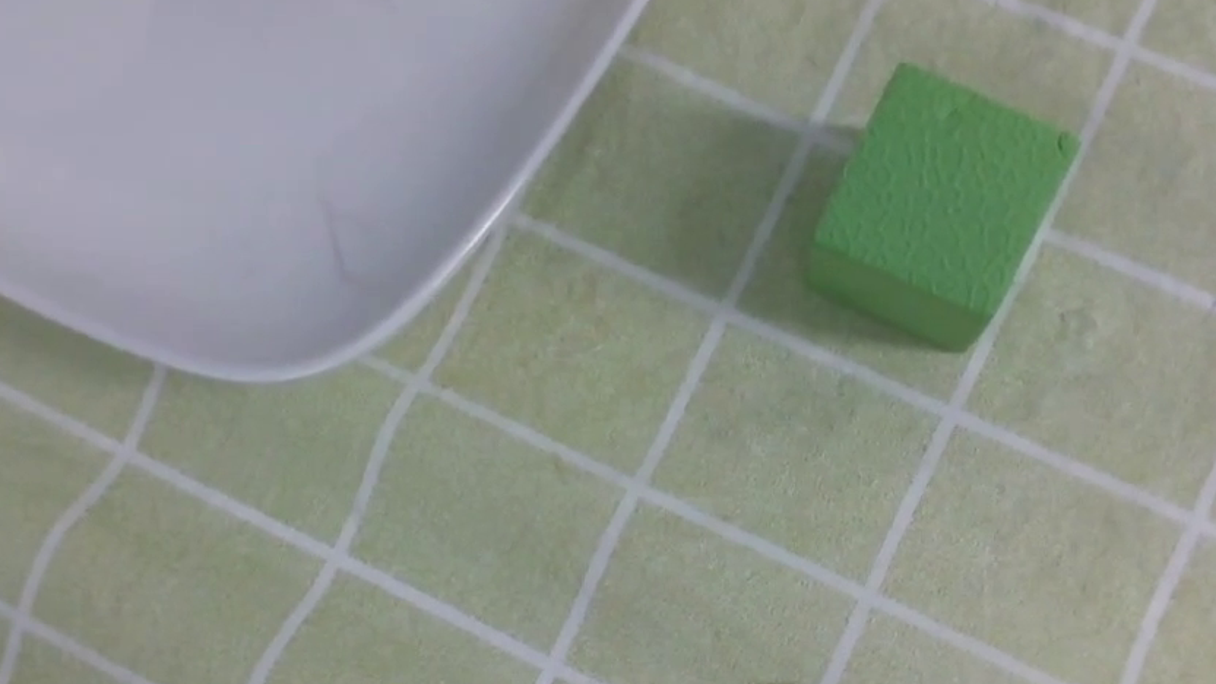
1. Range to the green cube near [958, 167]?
~9.0 in.
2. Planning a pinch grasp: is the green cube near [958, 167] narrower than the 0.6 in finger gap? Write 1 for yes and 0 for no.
0
